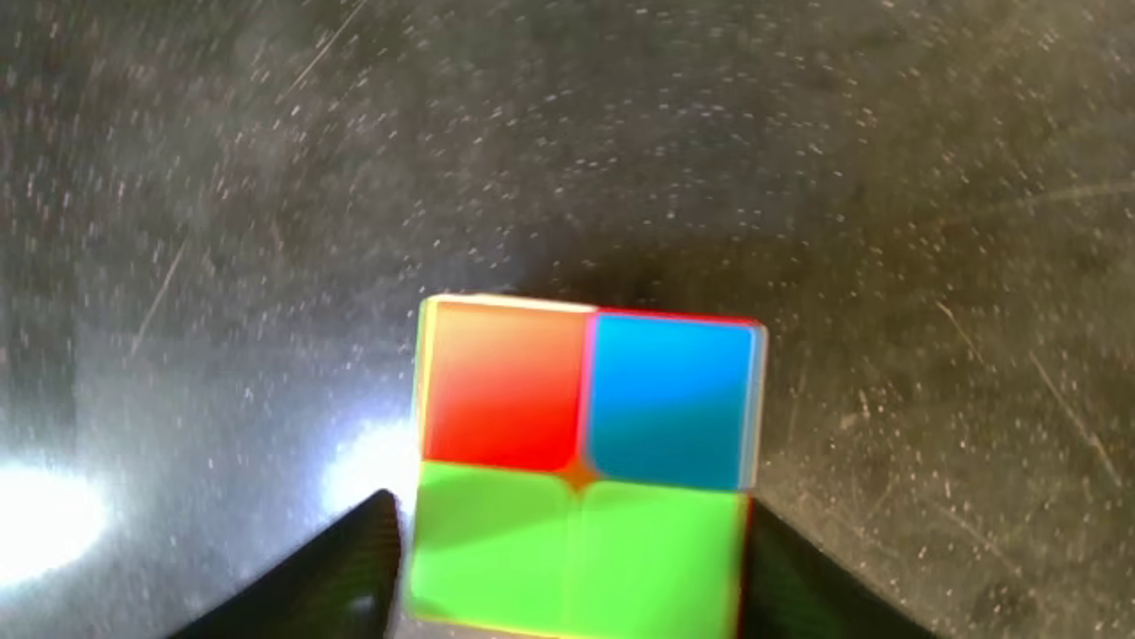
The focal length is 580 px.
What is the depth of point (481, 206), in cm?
13.6
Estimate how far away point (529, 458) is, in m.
0.083
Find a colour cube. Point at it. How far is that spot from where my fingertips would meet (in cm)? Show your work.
Where the fingertips would meet: at (566, 503), depth ≈ 9.9 cm
Colour cube: at (589, 405), depth ≈ 8.2 cm
Forward = object depth − fingertip depth = 8.2 − 9.9 = -1.7 cm
Right of the fingertips ≈ 0.3 cm
Down from the fingertips ≈ -1.9 cm
Distance = √(forward² + right² + down²) = √((-1.7)² + 0.3² + (-1.9)²) = 2.6 cm
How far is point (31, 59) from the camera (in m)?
0.145
